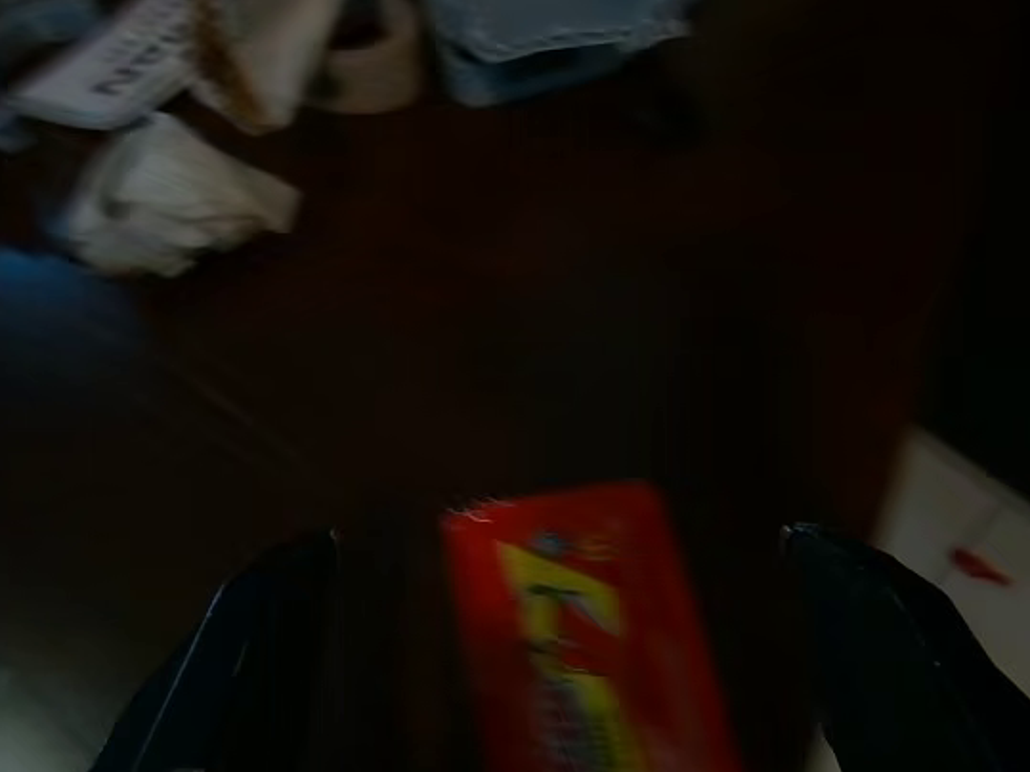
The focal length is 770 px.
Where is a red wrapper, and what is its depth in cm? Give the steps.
Pixel: (600, 698)
Edges: (481, 731), (717, 686)
Apparent size = sqrt((717 - 481)^2 + (731 - 686)^2) = 240 px
Real size ≈ 3.2 cm
Depth = focal length * real size / apparent size = 770 * 3.2 / 240 = 10.3 cm
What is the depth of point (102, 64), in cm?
21.9
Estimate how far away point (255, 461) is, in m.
0.139
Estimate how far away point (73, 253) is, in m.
0.178
